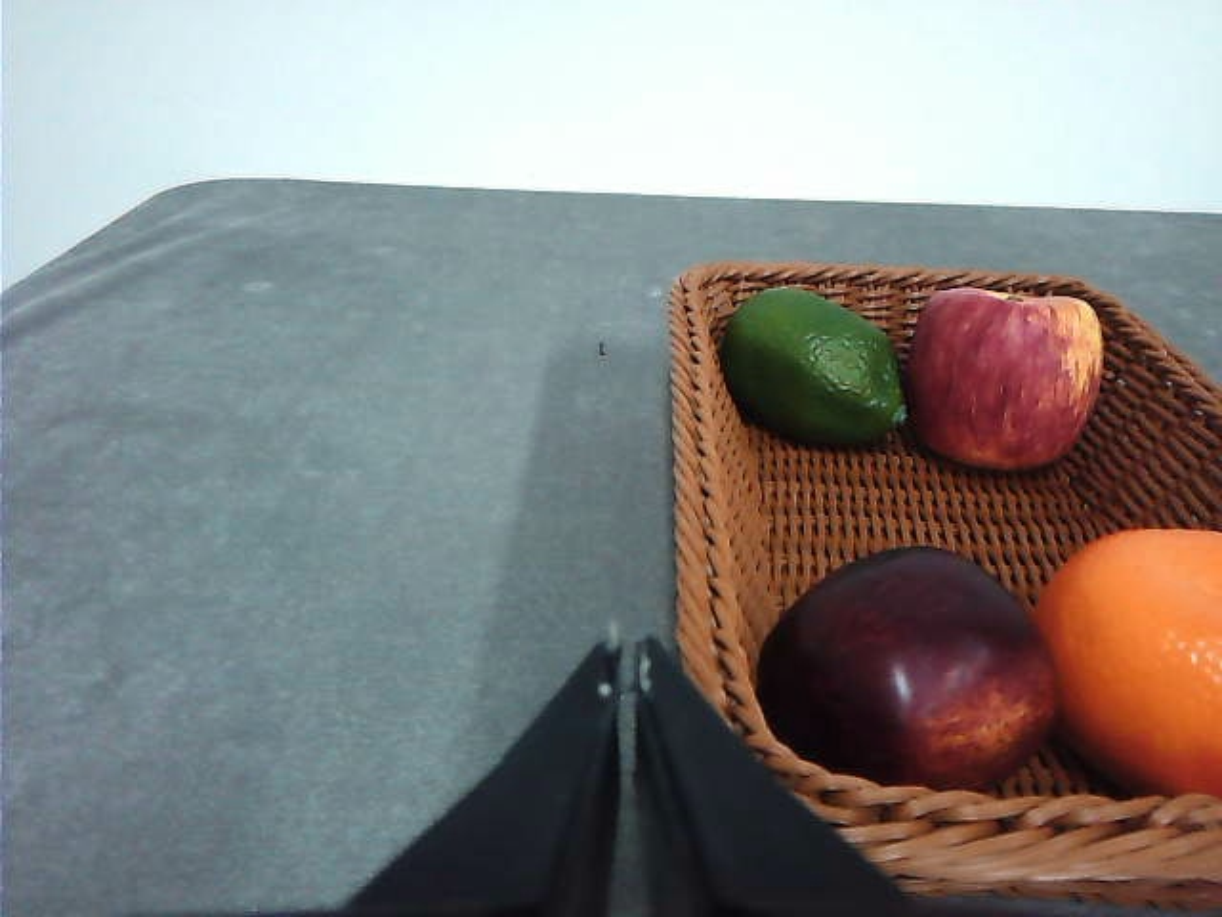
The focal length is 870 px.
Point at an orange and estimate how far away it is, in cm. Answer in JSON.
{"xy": [1142, 654], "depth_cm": 20.4}
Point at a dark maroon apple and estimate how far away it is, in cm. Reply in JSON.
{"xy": [909, 665], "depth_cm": 19.4}
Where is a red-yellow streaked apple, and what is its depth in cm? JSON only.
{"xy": [1007, 379], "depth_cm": 32.1}
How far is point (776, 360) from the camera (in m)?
0.35
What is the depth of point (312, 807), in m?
0.23
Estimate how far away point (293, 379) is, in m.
0.43
